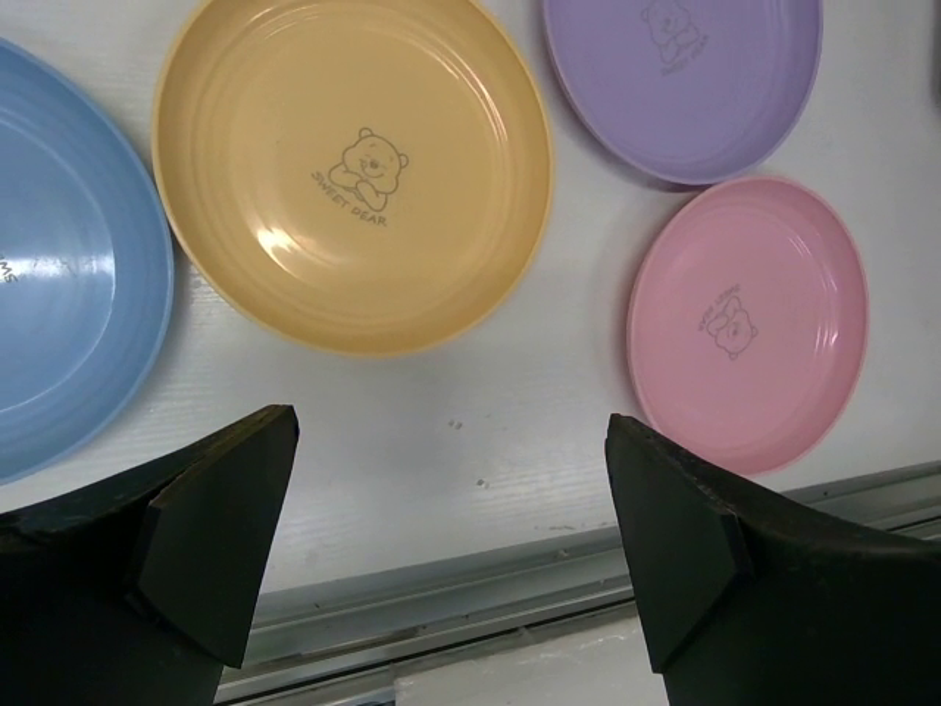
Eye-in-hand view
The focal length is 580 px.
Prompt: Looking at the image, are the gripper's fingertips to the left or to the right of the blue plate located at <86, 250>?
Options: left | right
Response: right

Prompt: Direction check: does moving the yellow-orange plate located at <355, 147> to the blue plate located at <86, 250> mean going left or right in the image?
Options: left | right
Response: left

